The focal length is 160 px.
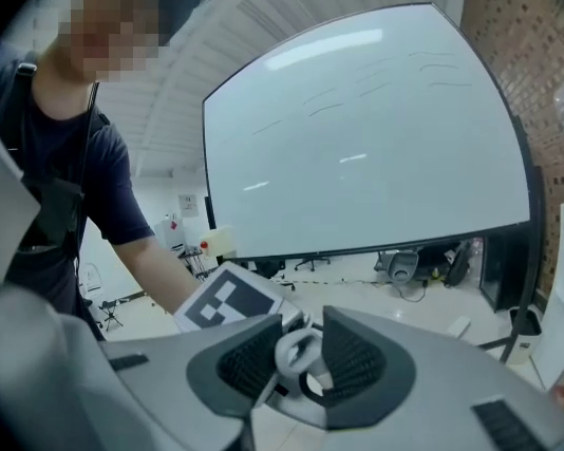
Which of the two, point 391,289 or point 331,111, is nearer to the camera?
point 331,111

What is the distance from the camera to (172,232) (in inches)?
126.97

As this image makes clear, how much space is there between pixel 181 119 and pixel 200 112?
0.353 metres

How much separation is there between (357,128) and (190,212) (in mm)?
4400

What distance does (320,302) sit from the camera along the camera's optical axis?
1.598 m

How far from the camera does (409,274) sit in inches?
49.67

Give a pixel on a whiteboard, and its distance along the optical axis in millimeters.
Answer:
(367, 142), 361 millimeters

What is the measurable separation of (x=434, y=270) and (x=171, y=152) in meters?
4.825

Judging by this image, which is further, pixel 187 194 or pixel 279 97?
pixel 187 194

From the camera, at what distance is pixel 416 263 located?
124.3cm

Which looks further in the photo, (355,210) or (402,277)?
(402,277)

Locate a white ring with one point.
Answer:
[295, 351]

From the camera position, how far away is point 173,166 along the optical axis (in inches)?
141.17

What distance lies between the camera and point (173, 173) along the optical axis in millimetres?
3728

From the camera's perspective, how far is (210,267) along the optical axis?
402.7 centimetres

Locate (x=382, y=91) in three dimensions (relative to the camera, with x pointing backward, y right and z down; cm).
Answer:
(-31.1, 26.7, -37.9)

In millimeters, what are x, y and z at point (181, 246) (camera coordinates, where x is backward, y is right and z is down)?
(-2406, -1647, 335)

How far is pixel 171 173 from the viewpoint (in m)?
3.689

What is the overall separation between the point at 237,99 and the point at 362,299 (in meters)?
1.843
